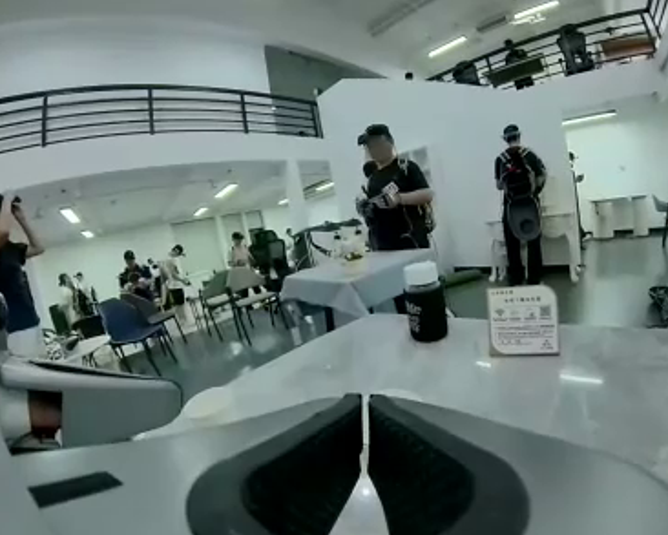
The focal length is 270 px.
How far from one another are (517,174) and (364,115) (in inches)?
102.07

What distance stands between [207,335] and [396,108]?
4111 millimetres

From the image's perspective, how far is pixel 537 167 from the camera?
2.424 m

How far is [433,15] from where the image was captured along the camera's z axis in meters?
4.645

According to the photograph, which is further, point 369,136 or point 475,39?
point 475,39

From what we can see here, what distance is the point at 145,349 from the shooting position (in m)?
2.796

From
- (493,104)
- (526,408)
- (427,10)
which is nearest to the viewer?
(526,408)

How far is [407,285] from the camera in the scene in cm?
55.1

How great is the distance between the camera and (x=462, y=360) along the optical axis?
1.429 feet

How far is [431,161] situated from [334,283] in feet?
9.384

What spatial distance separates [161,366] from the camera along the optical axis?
2.662 metres

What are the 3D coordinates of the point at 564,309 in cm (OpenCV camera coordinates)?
(189.5, 35.8, 181.1)

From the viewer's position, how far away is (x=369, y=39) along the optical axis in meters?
5.474

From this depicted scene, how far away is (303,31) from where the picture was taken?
14.718 feet

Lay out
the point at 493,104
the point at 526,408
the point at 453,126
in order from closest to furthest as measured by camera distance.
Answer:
the point at 526,408 → the point at 493,104 → the point at 453,126

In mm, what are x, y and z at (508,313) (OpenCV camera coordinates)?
(293, 79, 408)

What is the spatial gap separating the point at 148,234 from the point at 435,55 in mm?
7300

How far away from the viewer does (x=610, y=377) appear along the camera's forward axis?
0.260 meters

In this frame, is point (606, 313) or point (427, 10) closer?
point (606, 313)

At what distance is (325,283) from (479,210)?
258.3 cm

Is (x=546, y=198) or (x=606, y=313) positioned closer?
(x=606, y=313)

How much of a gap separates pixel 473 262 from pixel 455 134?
1.680 m

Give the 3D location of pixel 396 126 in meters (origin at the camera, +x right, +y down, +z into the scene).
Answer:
(0.883, -2.051, 3.666)
